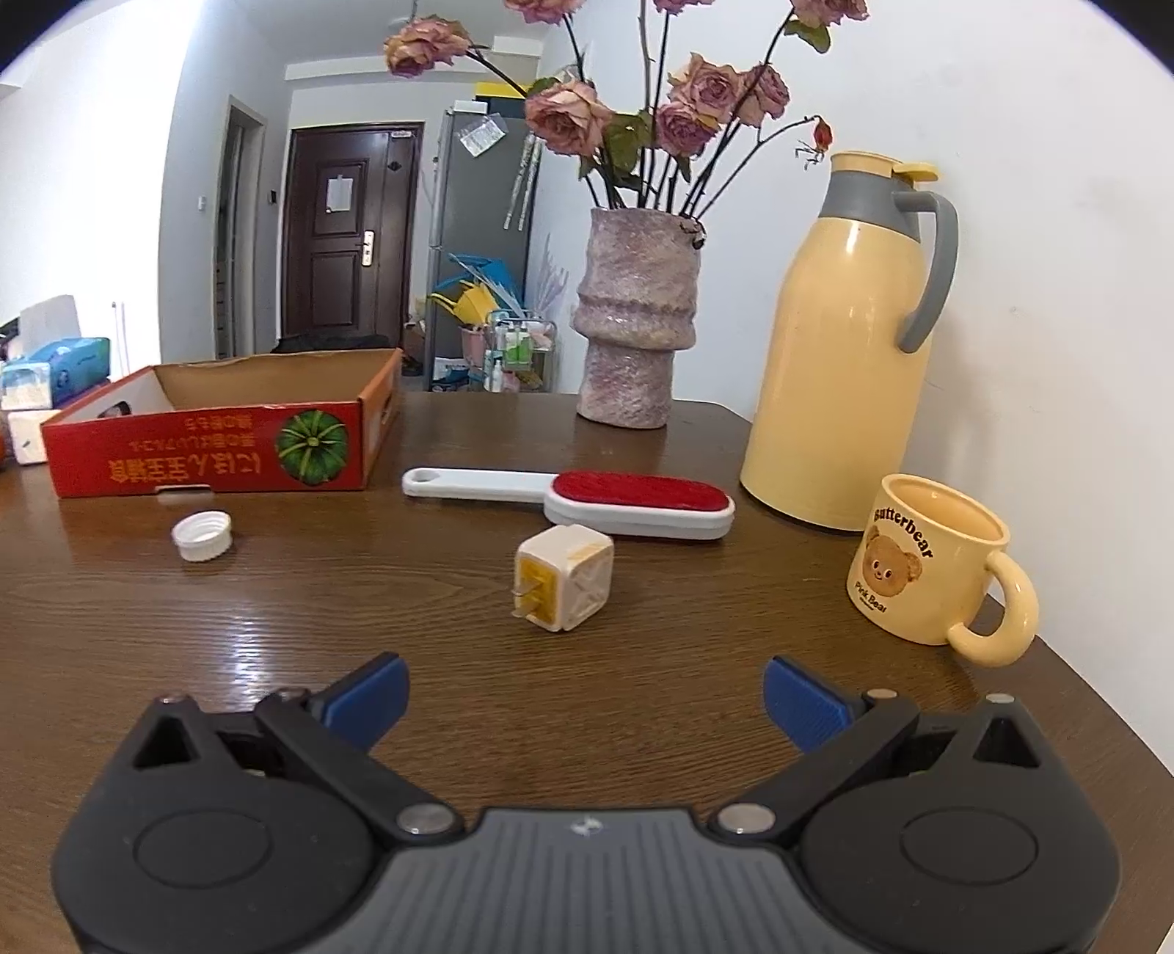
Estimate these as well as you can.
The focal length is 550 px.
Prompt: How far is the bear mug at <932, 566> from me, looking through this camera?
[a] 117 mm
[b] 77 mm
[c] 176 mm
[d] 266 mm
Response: [d]

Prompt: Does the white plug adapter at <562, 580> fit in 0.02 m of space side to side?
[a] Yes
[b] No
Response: [b]

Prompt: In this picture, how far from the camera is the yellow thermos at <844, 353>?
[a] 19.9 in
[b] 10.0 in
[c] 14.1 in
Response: [c]

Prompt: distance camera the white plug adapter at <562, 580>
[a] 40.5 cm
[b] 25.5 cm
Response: [b]

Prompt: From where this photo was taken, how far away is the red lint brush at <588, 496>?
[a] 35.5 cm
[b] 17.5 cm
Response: [a]

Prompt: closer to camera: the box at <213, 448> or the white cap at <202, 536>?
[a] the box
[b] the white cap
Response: [b]

